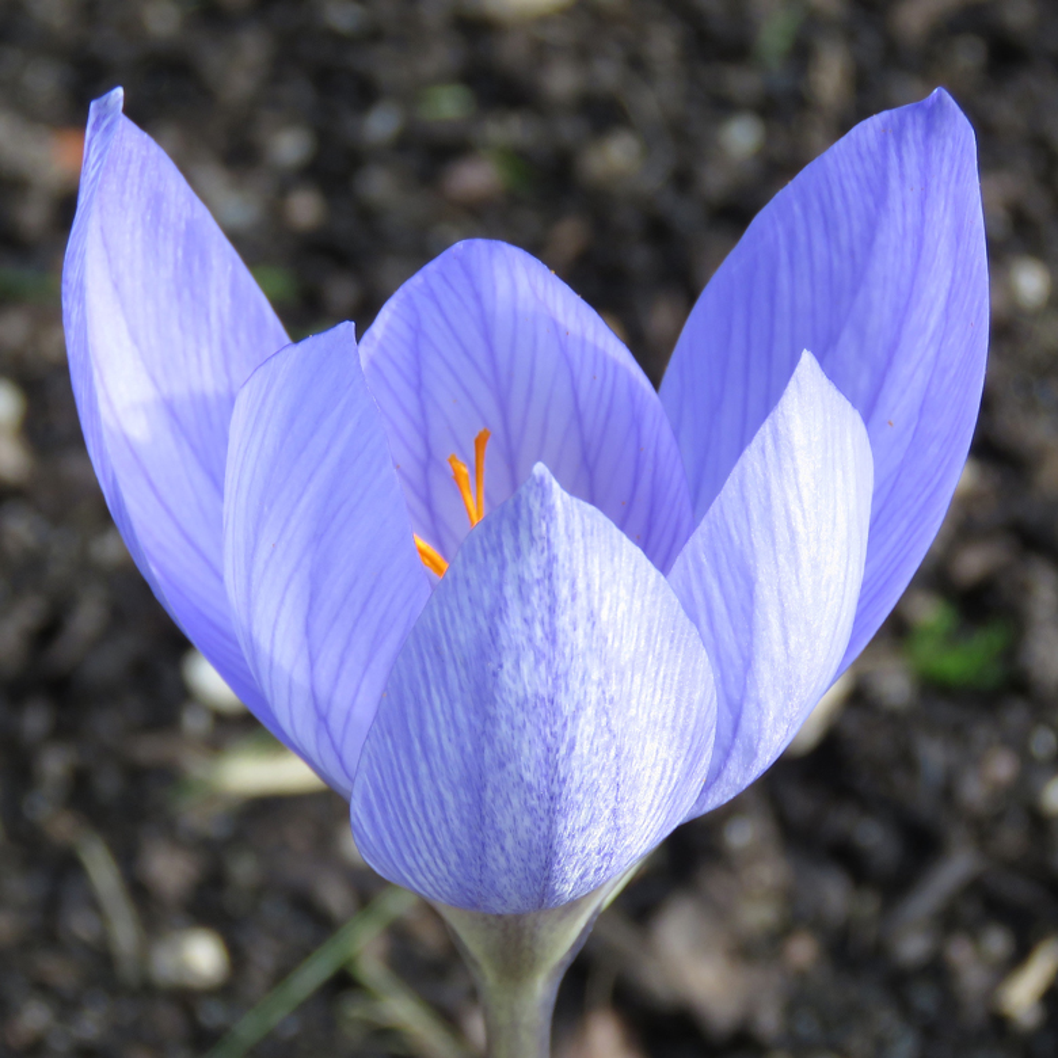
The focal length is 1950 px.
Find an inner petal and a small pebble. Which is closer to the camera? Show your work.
Inner petal: pixel (521, 396), depth ≈ 12.5 cm
Small pebble: pixel (190, 961), depth ≈ 20.4 cm
Depths: 12.5 < 20.4
Closer to the camera: inner petal
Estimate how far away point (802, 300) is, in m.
0.12
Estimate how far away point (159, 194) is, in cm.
12.1
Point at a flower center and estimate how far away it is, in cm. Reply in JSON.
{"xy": [467, 499], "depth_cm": 12.2}
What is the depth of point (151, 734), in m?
0.22
